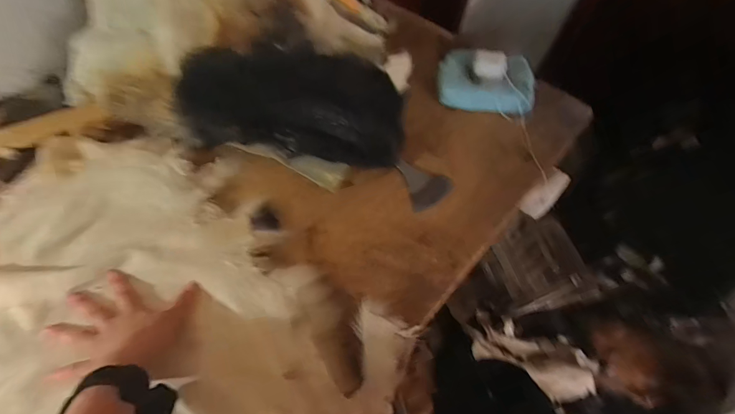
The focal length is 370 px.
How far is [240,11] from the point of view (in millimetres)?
532

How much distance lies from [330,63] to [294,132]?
13.1cm

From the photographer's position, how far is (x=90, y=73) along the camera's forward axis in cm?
58.3

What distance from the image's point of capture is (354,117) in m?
0.551

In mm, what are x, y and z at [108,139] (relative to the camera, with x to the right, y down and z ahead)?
(-426, -110, 602)

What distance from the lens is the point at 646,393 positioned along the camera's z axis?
1.275 metres

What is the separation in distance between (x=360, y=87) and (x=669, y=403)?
1.488 metres

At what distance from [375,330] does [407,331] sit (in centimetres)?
4.2

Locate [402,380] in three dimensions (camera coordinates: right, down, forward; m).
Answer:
(0.119, 0.599, 1.267)

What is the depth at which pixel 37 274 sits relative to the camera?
0.472m

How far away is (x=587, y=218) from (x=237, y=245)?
1.547 meters

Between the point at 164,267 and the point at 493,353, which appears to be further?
the point at 493,353

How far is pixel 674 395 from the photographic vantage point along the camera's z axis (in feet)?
4.036

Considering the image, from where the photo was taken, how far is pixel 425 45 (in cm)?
76.8

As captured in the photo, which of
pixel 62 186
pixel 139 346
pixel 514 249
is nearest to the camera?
pixel 139 346

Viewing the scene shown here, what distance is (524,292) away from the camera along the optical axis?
1.191 meters

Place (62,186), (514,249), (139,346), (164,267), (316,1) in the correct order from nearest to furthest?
(139,346), (164,267), (62,186), (316,1), (514,249)

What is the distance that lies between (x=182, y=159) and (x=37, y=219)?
0.209 metres

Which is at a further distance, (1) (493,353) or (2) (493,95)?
(1) (493,353)

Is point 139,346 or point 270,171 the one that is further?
point 270,171

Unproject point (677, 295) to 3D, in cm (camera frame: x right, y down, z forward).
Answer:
(106.0, 30.4, 125.6)

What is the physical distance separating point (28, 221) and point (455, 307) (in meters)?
1.250

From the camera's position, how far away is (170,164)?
0.565 m
